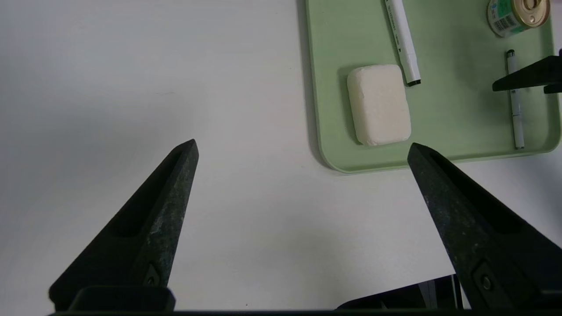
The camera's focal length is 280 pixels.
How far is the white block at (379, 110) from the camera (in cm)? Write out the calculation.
Physical size ≈ 8.6 cm
Edges: (371, 65), (386, 144)
Apparent size = sqrt((386 - 371)^2 + (144 - 65)^2) = 80 px
Distance from the camera = focal length * physical size / apparent size = 280 * 8.6 / 80 = 30.1 cm
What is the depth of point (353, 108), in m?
0.309
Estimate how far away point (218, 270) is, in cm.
27.5
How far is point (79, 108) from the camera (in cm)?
24.8
